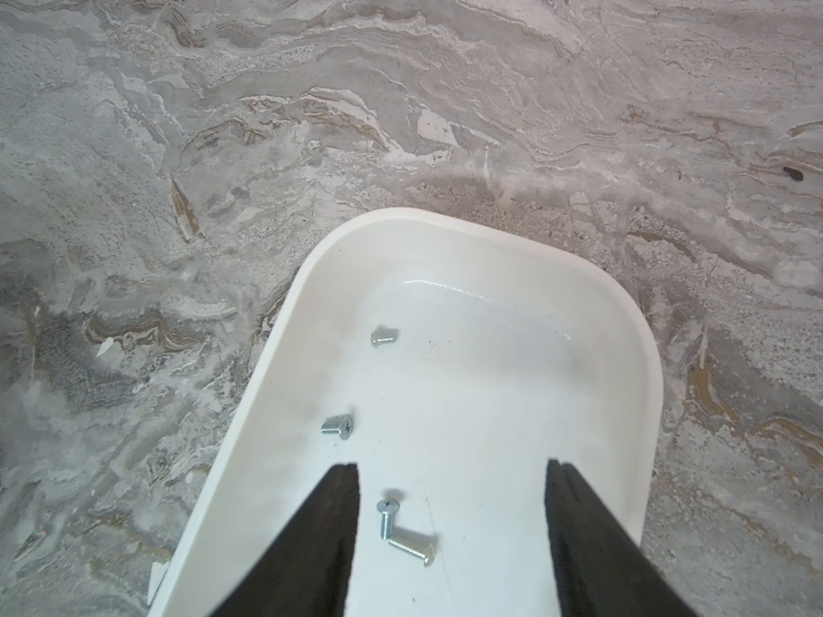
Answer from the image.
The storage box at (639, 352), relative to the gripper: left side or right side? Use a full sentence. With the gripper as reference, the storage box at (639, 352) sits to the right.
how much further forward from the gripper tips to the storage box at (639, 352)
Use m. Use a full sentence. For the fingertips to be even with the storage box at (639, 352), the arm must advance 0.071 metres.
